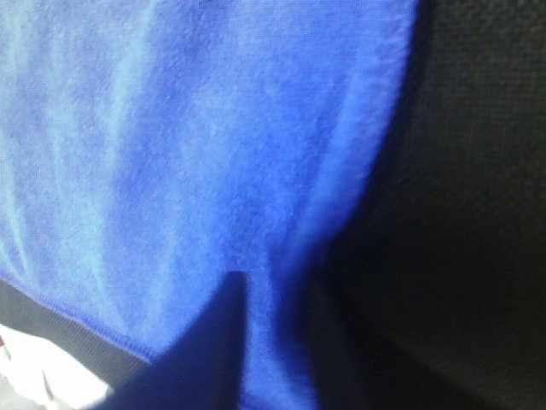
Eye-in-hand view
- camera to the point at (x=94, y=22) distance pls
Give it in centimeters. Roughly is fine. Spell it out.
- thirteen centimetres
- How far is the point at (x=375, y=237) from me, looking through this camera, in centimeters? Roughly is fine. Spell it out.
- ten centimetres
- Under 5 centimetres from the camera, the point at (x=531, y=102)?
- no
